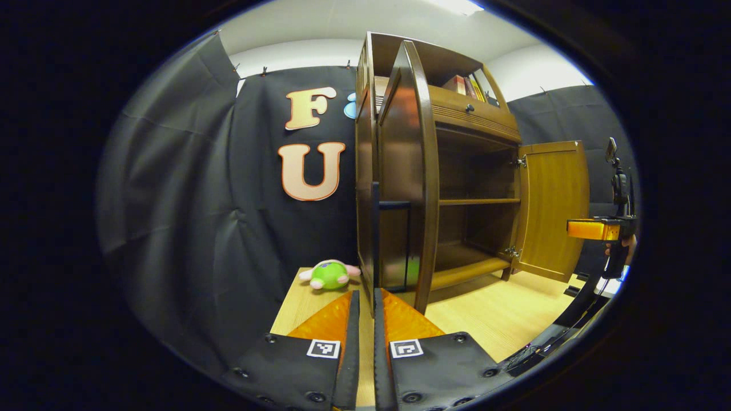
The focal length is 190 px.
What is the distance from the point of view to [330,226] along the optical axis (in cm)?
92.4

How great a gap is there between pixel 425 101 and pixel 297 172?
2.641ft

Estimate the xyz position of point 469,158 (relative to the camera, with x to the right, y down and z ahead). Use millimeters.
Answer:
(547, -291, 800)

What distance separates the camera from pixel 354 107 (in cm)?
83.6

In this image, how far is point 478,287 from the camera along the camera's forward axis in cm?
56.0

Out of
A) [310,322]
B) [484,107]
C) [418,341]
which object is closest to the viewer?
[418,341]

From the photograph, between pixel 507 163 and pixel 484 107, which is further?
pixel 507 163

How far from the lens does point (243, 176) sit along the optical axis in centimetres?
76.9

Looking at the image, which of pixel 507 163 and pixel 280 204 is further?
pixel 280 204

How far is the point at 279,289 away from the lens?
90.2cm

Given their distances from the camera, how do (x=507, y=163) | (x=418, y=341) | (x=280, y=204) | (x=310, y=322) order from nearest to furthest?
(x=418, y=341) → (x=310, y=322) → (x=507, y=163) → (x=280, y=204)

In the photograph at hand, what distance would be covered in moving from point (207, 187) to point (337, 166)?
638 millimetres

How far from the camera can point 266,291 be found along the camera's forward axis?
0.803 metres

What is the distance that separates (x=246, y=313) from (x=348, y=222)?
77.7 cm

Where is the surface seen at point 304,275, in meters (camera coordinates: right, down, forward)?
(-0.233, 0.302, 0.649)

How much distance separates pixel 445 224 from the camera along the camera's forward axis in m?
0.862

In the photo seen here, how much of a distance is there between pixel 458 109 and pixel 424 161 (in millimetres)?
455

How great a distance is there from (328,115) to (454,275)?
100.1 cm

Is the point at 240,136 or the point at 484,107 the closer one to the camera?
the point at 484,107

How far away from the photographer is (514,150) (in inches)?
19.12

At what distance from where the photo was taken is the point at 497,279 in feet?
1.932

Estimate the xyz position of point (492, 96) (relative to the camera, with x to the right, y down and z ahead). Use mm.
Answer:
(1197, -1188, 1055)

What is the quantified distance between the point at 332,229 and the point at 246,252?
0.474 metres
